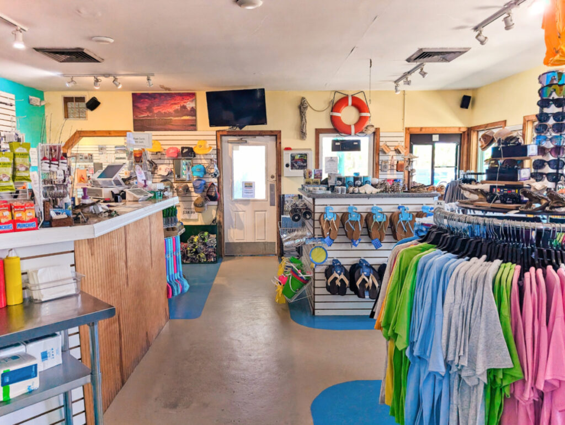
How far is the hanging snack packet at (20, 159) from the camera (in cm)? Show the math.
Endpoints: (20, 142), (19, 181)
Actual span ≈ 19.2 cm
Span in the image = sqrt((20 - 19)^2 + (181 - 142)^2) = 39 px
Focal length ≈ 380 px
Depth = focal length * actual span / span in the image = 380 * 19.2 / 39 = 187.1 cm
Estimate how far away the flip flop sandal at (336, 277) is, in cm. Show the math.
Endpoints: (334, 259), (338, 295)
Actual span ≈ 36.3 cm
Span in the image = sqrt((338 - 334)^2 + (295 - 259)^2) = 36 px
Depth = focal length * actual span / span in the image = 380 * 36.3 / 36 = 383.2 cm
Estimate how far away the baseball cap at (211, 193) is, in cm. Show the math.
Endpoints: (212, 182), (212, 201)
Actual span ≈ 32.4 cm
Span in the image = 201 - 182 = 19 px
Depth = focal length * actual span / span in the image = 380 * 32.4 / 19 = 648.0 cm
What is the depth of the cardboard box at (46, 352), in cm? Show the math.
Endpoints: (25, 351), (62, 340)
Actual span ≈ 16.3 cm
Span in the image = sqrt((62 - 25)^2 + (351 - 340)^2) = 39 px
Depth = focal length * actual span / span in the image = 380 * 16.3 / 39 = 158.8 cm
